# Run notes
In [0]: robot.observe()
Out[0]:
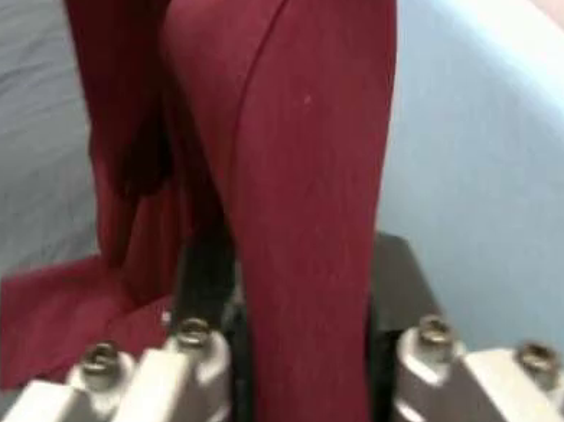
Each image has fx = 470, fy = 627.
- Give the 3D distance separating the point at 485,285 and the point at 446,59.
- 25.5 cm
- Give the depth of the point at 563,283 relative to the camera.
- 64.1 cm
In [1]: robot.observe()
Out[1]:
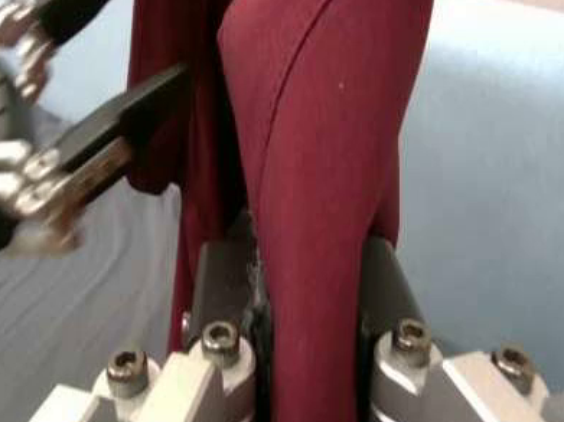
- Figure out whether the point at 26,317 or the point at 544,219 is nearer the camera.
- The point at 544,219
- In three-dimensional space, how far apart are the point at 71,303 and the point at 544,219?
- 70.2 cm
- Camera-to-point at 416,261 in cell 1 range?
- 75.3 cm
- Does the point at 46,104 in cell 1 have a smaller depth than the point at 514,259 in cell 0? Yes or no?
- No
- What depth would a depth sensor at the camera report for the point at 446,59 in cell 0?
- 68.1 cm
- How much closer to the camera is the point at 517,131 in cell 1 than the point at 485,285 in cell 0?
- 11.9 cm
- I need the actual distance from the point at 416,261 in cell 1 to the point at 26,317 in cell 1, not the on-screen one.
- 63.0 cm
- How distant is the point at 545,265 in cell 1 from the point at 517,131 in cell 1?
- 14.5 cm
